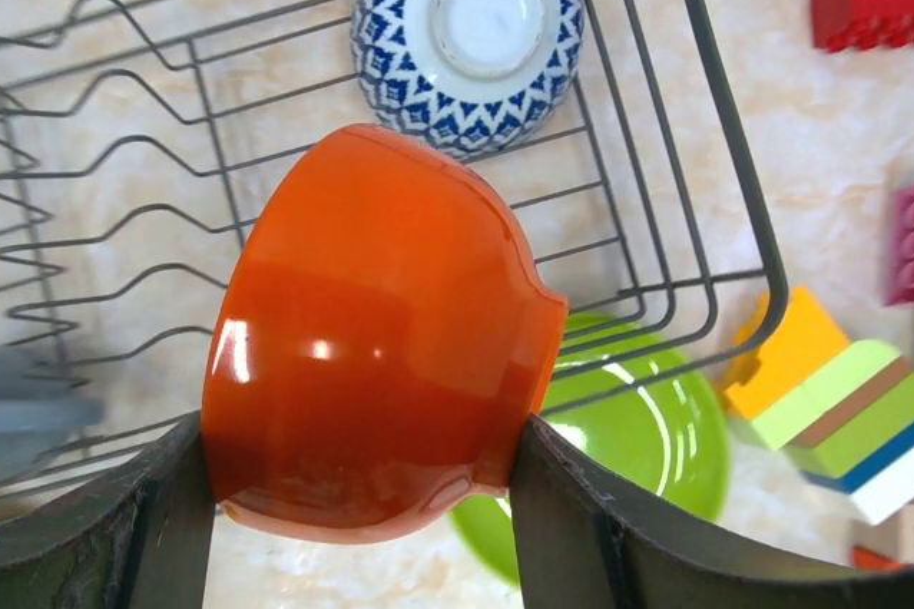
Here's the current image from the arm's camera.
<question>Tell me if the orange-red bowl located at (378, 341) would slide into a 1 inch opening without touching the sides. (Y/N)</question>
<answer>N</answer>
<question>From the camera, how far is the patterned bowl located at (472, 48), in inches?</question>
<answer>10</answer>
